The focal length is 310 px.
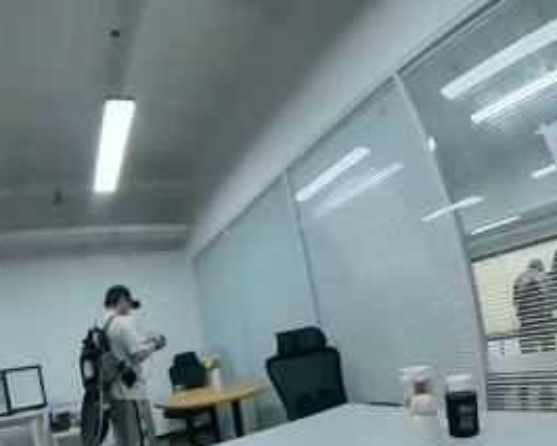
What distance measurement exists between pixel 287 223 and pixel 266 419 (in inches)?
71.01

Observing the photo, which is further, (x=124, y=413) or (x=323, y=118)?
(x=323, y=118)

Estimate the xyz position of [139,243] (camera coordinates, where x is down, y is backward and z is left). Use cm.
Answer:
(20.1, -392.7, 179.4)

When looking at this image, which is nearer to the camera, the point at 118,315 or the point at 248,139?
the point at 118,315

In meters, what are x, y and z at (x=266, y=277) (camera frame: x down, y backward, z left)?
(0.460, -2.741, 0.092)

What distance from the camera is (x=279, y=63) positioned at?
107.34 inches

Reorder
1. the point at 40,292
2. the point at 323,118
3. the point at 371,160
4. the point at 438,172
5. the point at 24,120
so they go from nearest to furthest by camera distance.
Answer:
the point at 438,172 → the point at 371,160 → the point at 323,118 → the point at 24,120 → the point at 40,292

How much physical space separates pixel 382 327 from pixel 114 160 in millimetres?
2421

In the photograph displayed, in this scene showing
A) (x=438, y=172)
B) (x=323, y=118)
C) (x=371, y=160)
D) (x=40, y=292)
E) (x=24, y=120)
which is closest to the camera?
(x=438, y=172)

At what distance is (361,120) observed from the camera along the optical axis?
2052 mm

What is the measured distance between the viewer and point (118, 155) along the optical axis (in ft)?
8.329

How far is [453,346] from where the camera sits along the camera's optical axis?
56.01 inches

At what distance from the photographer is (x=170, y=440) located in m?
2.902

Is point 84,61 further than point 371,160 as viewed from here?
Yes

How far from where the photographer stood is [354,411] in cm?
110.3

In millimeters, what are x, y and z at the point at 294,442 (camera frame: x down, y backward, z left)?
(668, -833, -77)

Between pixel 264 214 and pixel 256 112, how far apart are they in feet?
3.091

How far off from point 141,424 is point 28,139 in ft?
10.377

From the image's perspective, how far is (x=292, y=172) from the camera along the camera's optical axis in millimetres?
2553

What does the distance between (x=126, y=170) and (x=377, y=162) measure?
119.48 inches

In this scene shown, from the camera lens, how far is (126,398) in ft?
5.516

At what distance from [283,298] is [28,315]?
2878 mm

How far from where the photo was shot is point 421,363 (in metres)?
1.531
